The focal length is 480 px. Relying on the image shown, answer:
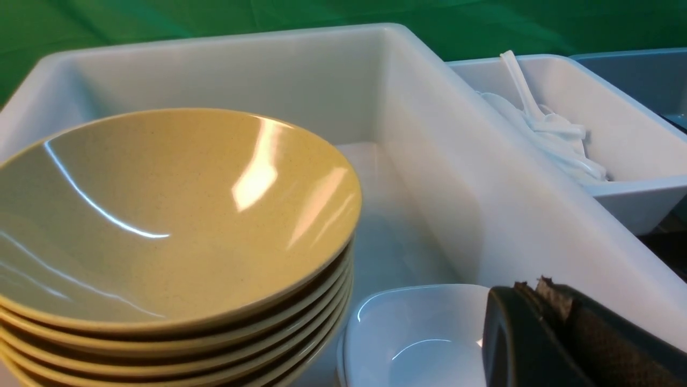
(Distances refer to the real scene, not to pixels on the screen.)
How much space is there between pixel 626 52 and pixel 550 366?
0.700m

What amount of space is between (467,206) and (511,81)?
290mm

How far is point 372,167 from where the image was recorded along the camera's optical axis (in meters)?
0.592

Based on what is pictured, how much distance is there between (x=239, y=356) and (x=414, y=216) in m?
0.322

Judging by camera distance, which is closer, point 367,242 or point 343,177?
point 343,177

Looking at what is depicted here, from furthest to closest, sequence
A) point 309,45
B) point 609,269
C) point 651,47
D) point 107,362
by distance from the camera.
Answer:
point 651,47 > point 309,45 > point 609,269 > point 107,362

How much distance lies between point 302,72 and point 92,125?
0.888ft

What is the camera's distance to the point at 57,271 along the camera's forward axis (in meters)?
0.301

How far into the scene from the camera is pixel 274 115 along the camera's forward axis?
0.590 metres

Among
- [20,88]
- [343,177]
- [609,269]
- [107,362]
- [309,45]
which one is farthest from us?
[309,45]

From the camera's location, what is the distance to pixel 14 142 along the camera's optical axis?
37.4 centimetres

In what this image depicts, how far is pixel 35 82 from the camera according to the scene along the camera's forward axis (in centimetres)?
45.3

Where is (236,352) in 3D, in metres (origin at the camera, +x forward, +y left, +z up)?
(0.228, 0.051, -0.072)

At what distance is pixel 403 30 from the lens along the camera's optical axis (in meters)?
0.549

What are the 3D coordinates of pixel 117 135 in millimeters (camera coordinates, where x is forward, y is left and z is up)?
(357, 167, 47)

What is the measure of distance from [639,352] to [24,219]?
323 mm

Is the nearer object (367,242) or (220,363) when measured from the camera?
(220,363)

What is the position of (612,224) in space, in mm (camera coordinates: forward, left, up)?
(275, -150, -14)

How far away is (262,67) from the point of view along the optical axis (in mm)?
554

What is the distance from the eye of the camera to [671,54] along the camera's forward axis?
64.4 centimetres

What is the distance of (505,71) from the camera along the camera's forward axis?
2.066ft

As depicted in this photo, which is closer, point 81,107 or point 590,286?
point 590,286

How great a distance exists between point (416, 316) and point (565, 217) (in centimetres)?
11.7
